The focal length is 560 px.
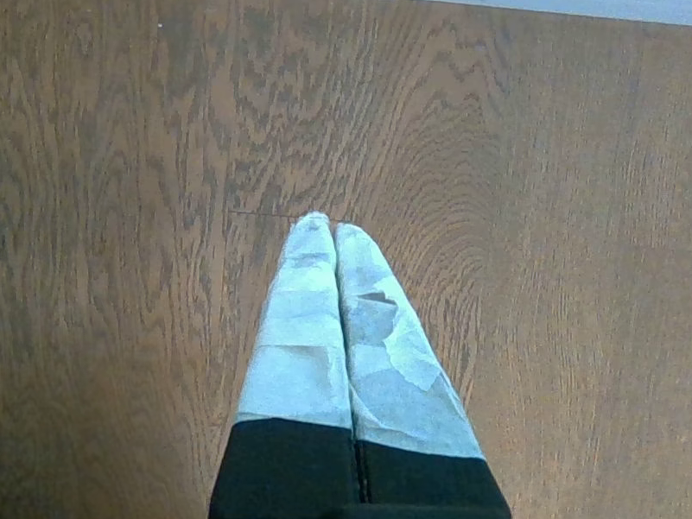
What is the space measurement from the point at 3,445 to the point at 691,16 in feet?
2.73

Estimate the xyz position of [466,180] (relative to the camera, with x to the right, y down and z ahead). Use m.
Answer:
(0.122, -0.080, 0.593)

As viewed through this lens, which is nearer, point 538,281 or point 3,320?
point 3,320

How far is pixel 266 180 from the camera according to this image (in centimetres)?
56.3

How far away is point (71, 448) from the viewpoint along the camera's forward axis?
0.55 metres

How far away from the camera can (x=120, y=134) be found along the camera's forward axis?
538 millimetres

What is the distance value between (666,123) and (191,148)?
0.49 m

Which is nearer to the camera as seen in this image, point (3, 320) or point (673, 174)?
point (3, 320)

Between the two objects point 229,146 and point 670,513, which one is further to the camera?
point 670,513

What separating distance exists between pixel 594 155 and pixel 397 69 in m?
0.23

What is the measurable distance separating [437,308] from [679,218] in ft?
0.91

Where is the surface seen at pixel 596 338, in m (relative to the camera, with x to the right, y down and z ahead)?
(0.267, 0.085, 0.630)

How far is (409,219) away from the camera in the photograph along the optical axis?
58.7 cm

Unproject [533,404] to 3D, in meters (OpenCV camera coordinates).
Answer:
(0.200, 0.158, 0.625)

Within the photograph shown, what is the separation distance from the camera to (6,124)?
521 mm

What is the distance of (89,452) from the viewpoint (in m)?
0.56

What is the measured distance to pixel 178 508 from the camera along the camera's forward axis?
1.882 feet

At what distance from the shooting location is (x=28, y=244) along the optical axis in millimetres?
532

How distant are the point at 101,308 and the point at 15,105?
222 mm

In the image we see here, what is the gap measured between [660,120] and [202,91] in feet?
1.56

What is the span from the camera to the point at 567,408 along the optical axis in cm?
63.2
